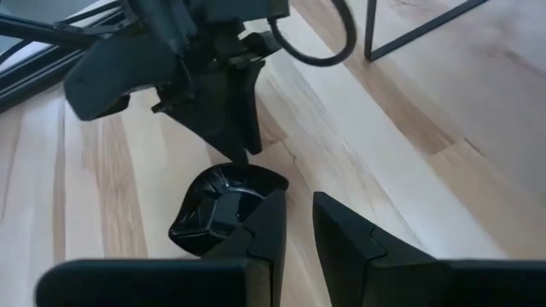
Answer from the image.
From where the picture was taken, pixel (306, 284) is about 216 millimeters away.
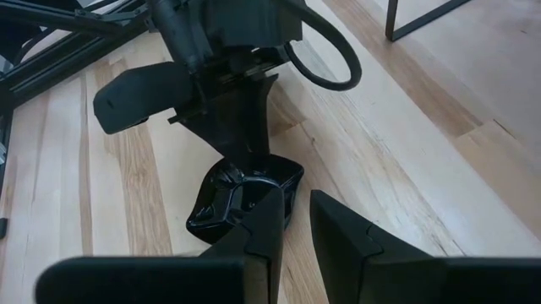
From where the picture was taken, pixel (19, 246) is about 319 millimeters away.
